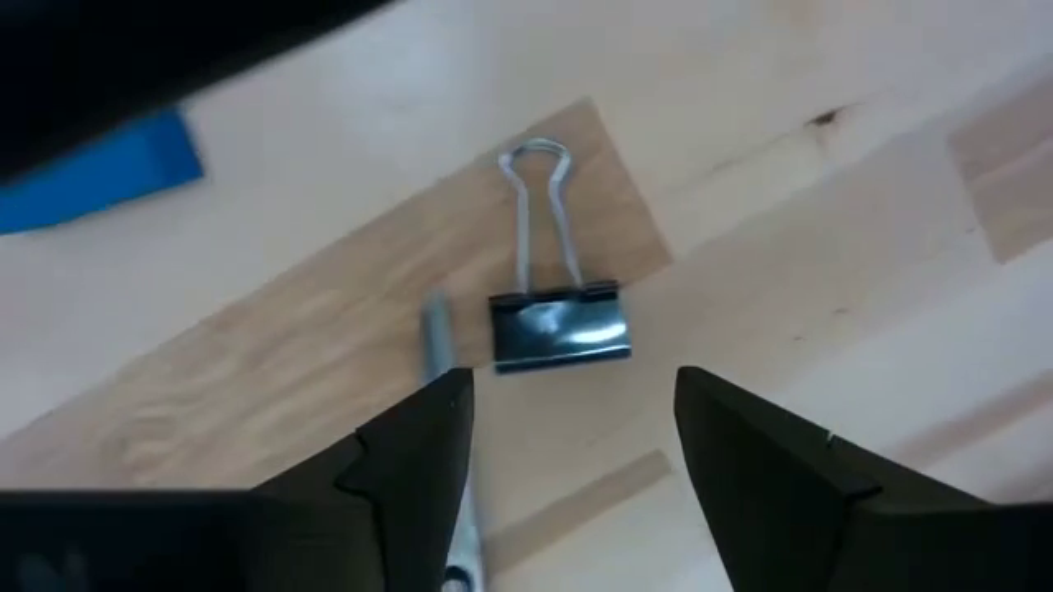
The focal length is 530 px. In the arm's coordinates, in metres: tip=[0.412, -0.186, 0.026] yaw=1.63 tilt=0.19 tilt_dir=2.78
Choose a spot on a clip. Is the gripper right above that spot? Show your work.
Clip: at (560, 326)
Going straight down, the gripper lands at: (562, 357)
Offset right in the image ≈ -0.001 m
Offset up in the image ≈ 0.008 m
Image right, in the arm's axes = (cos(yaw), sin(yaw)) = (cos(1.63), sin(1.63)) = (-0.059, 0.998)
Image up, in the arm's axes = (-sin(yaw), cos(yaw)) = (-0.998, -0.059)
Move = offset right × image right + offset up × image up = -0.001 × (-0.059, 0.998) + 0.008 × (-0.998, -0.059) = (-0.008, -0.001) m
Target = tip + move = (0.412, -0.186) + (-0.008, -0.001) = (0.404, -0.187) m
Distance to move = √((-0.008)² + (-0.001)²) = 0.008 m
Lined up (within 0.02 m)? 0.008 < 0.02, so yes
